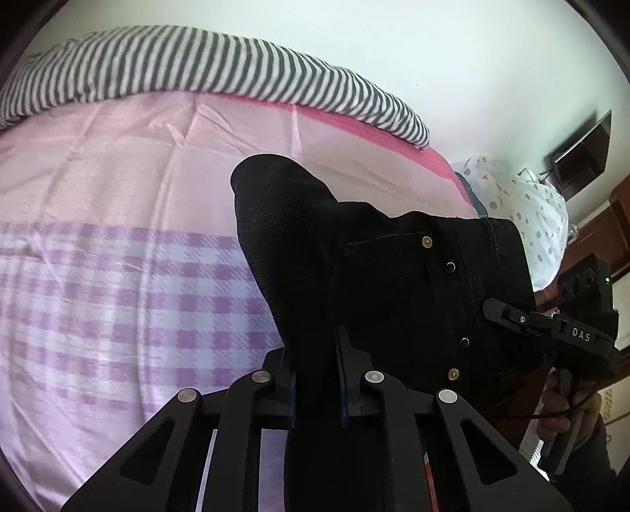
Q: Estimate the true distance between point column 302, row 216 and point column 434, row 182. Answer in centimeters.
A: 45.7cm
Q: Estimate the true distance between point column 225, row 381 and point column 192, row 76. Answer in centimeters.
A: 37.2cm
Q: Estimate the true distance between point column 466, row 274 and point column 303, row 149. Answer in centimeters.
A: 24.2cm
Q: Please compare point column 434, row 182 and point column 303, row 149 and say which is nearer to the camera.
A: It looks like point column 303, row 149 is nearer.
